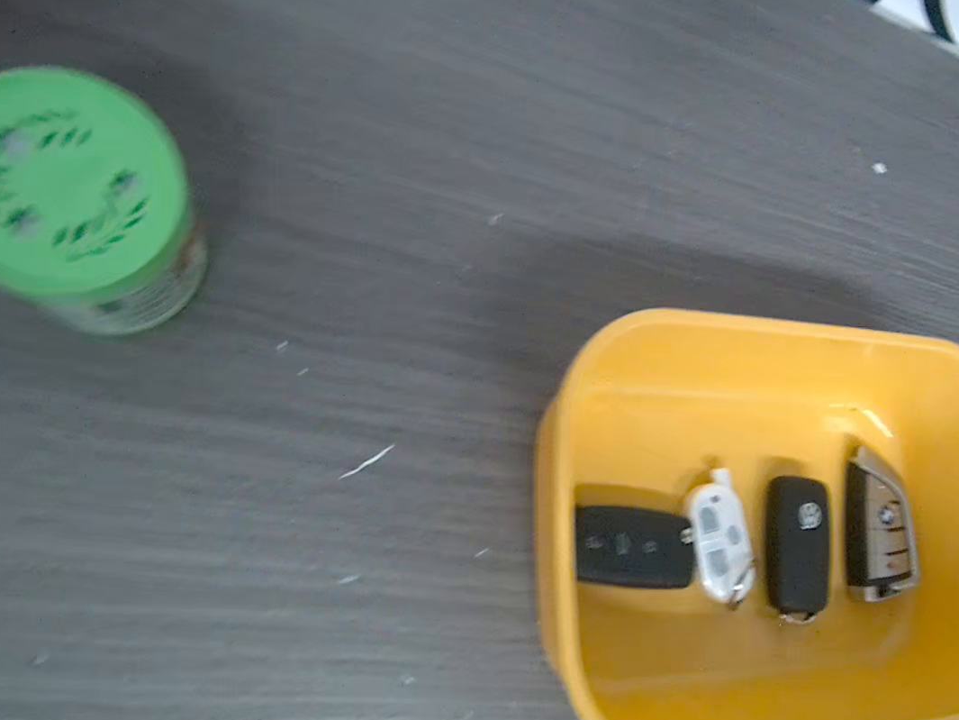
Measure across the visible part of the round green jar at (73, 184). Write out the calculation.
Actual size: about 6.9 cm
Opposite edges: (13, 293), (126, 91)
Size in pixels = sqrt((126 - 13)^2 + (293 - 91)^2) = 231 px
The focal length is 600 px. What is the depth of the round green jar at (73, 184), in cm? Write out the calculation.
Distance from the camera = focal length * actual size / size in pixels = 600 * 6.9 / 231 = 17.9 cm
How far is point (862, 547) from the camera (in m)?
0.317
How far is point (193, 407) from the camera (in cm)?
23.7
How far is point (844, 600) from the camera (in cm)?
32.3
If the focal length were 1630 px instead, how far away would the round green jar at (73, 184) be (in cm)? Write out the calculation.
Distance from the camera = focal length * actual size / size in pixels = 1630 * 6.9 / 231 = 48.7 cm
